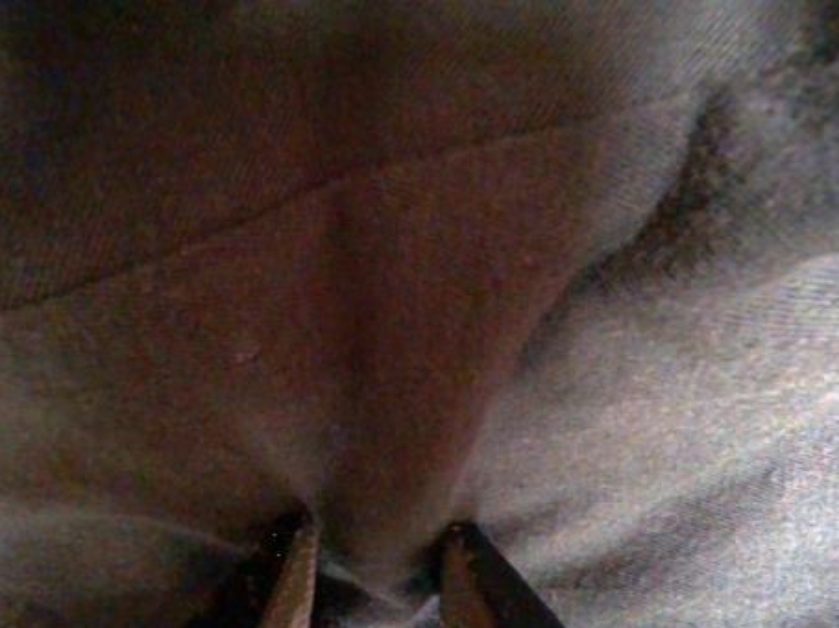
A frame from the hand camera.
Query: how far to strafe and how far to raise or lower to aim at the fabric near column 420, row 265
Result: Right: 0.6 centimeters and up: 4.7 centimeters.
